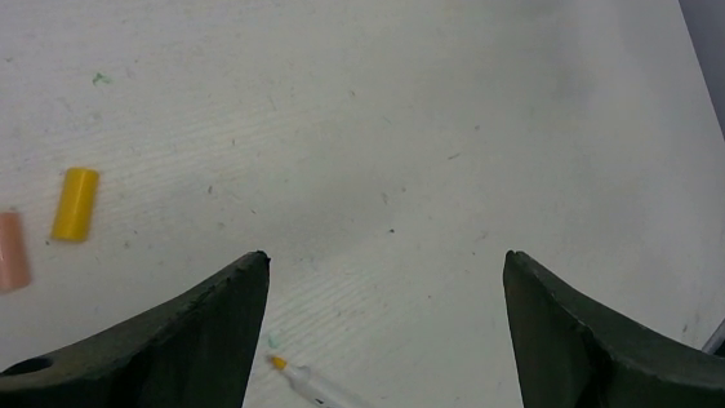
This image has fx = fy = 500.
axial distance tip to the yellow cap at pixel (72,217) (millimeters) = 46
